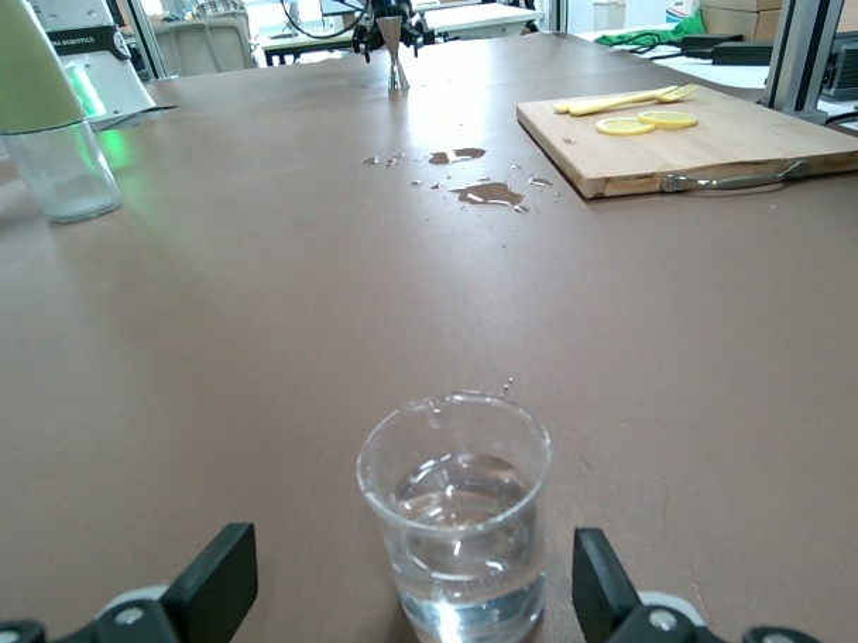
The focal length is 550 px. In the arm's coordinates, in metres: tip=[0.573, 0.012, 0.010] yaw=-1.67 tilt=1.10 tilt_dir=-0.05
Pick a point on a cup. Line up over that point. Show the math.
Cup: pixel (453, 466)
Spot straight below the gripper: (427, 574)
Gap right in the picture ≈ 0.010 m
Gap up in the picture ≈ 0.029 m
Picture right, in the arm's axes = (cos(yaw), sin(yaw)) = (cos(-1.67), sin(-1.67)) = (-0.099, -0.995)
Picture up, in the arm's axes = (-sin(yaw), cos(yaw)) = (0.995, -0.099)
Move = gap right × picture right + gap up × picture up = 0.010 × (-0.099, -0.995) + 0.029 × (0.995, -0.099) = (0.028, -0.013) m
Goal = tip + move = (0.573, 0.012) + (0.028, -0.013) = (0.601, -0.001) m
Distance to move = √(0.028² + (-0.013)²) = 0.031 m
Lined up to begin with (within 0.02 m)? 0.031 ≥ 0.02, so no
